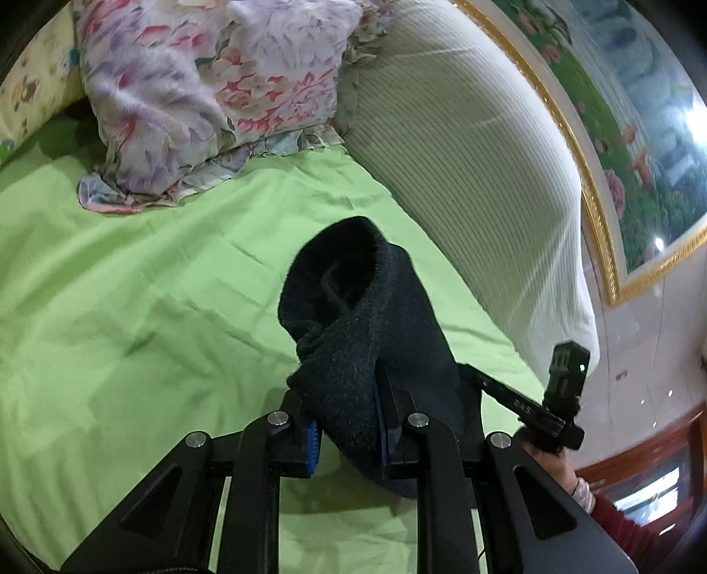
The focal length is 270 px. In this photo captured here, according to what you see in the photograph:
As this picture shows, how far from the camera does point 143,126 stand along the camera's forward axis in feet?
0.459

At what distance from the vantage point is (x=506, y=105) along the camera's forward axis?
334 mm

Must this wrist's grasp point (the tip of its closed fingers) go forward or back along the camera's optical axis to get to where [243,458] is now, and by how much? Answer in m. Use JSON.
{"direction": "back", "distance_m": 0.074}

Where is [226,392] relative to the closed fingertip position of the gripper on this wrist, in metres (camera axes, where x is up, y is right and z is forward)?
(-0.046, -0.101, 0.070)

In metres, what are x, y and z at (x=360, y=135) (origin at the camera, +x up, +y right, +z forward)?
(0.310, 0.024, 0.464)

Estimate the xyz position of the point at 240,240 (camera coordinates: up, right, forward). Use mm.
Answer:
(55, -110, 260)

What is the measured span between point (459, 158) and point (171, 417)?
0.575m

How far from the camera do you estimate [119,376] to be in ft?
0.461

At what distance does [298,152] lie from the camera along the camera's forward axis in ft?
1.219

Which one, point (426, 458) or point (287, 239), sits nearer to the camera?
point (426, 458)

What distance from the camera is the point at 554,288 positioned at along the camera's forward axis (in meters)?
0.576

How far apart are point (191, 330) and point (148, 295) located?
0.047 metres

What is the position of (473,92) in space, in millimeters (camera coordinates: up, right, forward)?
(356, 220, 342)

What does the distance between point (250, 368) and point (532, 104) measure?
1.996 ft

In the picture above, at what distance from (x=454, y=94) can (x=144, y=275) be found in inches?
20.64

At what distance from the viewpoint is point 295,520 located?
0.188 meters

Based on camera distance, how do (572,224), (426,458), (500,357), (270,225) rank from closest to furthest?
(426,458), (270,225), (572,224), (500,357)

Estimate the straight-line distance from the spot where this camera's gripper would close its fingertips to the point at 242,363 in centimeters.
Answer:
13.2

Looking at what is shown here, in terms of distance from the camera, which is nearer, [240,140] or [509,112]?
[240,140]

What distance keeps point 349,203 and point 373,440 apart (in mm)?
361

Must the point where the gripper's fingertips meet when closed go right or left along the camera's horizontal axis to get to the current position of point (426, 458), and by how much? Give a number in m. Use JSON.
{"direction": "right", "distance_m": 0.020}

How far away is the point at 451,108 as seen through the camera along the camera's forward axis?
38.3 centimetres

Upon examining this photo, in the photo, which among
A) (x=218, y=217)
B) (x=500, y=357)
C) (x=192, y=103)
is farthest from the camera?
(x=500, y=357)

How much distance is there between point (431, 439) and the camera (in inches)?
2.56

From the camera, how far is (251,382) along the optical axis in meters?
0.220

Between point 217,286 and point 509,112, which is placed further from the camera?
point 509,112

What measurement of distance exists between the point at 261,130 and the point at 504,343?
2.499 ft
